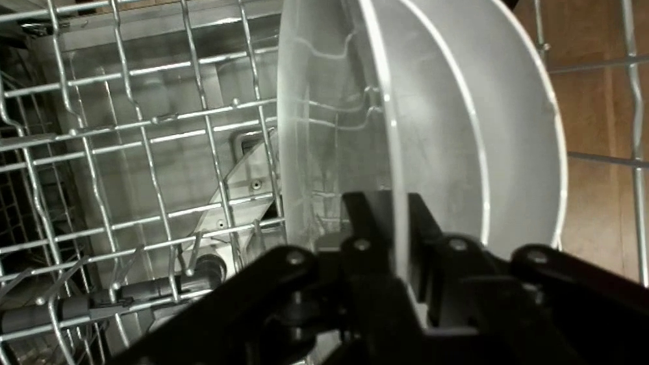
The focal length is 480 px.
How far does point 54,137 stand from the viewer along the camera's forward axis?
0.328 m

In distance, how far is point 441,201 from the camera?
23.1 centimetres

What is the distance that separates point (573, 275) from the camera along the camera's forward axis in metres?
0.117

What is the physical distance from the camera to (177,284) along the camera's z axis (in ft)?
1.147

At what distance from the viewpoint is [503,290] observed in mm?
103

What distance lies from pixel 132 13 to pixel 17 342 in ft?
1.705

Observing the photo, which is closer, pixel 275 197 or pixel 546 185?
pixel 546 185

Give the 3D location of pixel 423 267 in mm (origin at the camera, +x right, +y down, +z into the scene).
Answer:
(29, 25, 140)

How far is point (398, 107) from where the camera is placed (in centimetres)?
24.2

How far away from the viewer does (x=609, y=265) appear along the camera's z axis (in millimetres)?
1089

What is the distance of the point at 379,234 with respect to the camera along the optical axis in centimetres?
13.8

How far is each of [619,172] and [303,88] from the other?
103.7cm

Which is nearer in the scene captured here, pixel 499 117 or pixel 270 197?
pixel 499 117

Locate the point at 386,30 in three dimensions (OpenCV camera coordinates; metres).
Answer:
(0.029, -0.072, 0.228)

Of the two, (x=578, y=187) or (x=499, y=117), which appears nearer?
(x=499, y=117)

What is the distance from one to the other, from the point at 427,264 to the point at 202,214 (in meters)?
0.277

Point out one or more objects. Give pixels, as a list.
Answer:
- dishwasher rack (34, 139)

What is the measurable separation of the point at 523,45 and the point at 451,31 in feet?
0.135
